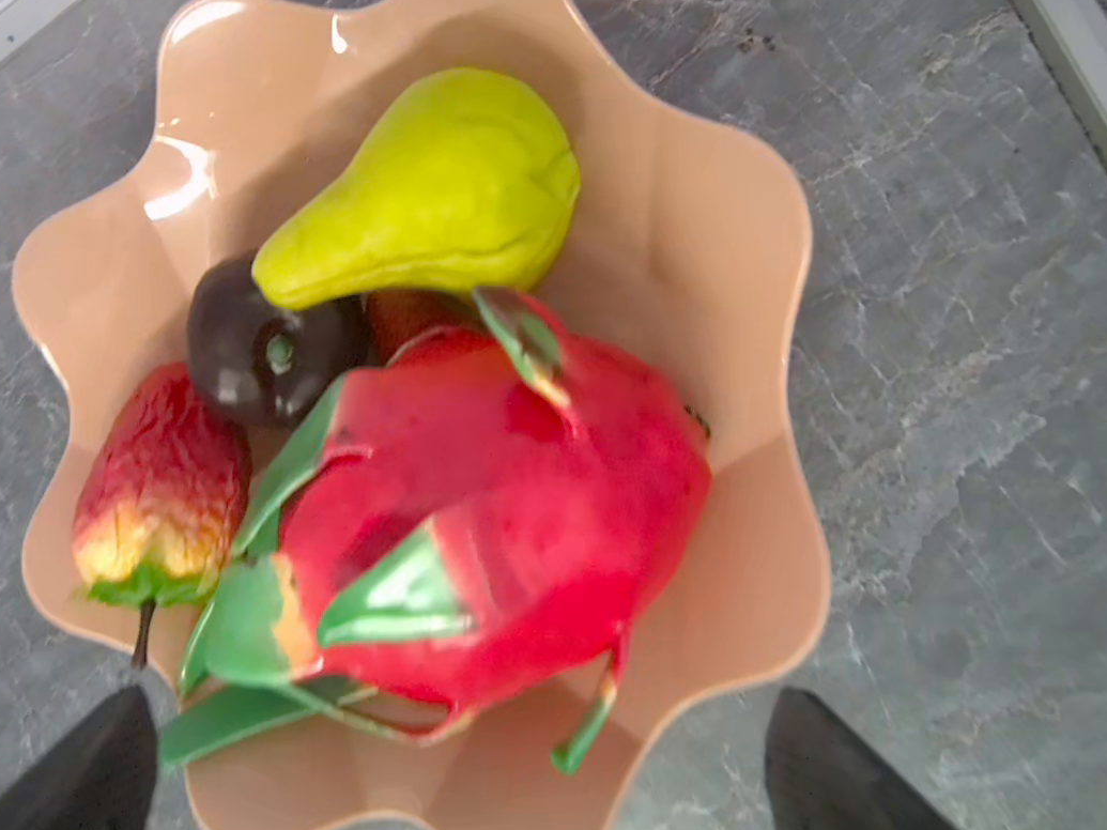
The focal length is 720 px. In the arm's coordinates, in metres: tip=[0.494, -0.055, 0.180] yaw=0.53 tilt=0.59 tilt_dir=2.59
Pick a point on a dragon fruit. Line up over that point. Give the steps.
Dragon fruit: at (486, 513)
Spot straight below the gripper: (537, 585)
Gap right in the picture ≈ -0.011 m
Gap up in the picture ≈ 0.015 m
Picture right, in the arm's axes = (cos(yaw), sin(yaw)) = (cos(0.53), sin(0.53)) = (0.863, 0.506)
Picture up, in the arm's axes = (-sin(yaw), cos(yaw)) = (-0.506, 0.863)
Move = gap right × picture right + gap up × picture up = -0.011 × (0.863, 0.506) + 0.015 × (-0.506, 0.863) = (-0.017, 0.007) m
Goal = tip + move = (0.494, -0.055) + (-0.017, 0.007) = (0.477, -0.048) m
Length of the move = √((-0.017)² + 0.007²) = 0.018 m
Lined up to begin with (within 0.02 m)? 0.018 < 0.02, so yes
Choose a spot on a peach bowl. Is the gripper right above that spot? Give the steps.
Peach bowl: at (732, 326)
Spot straight below the gripper: (537, 585)
Gap right in the picture ≈ 0.044 m
Gap up in the picture ≈ 0.054 m
Picture right, in the arm's axes = (cos(yaw), sin(yaw)) = (cos(0.53), sin(0.53)) = (0.863, 0.506)
Picture up, in the arm's axes = (-sin(yaw), cos(yaw)) = (-0.506, 0.863)
Move = gap right × picture right + gap up × picture up = 0.044 × (0.863, 0.506) + 0.054 × (-0.506, 0.863) = (0.011, 0.069) m
Goal = tip + move = (0.494, -0.055) + (0.011, 0.069) = (0.505, 0.014) m
Length of the move = √(0.011² + 0.069²) = 0.070 m
Lined up (within 0.02 m)? 0.070 ≥ 0.02, so no
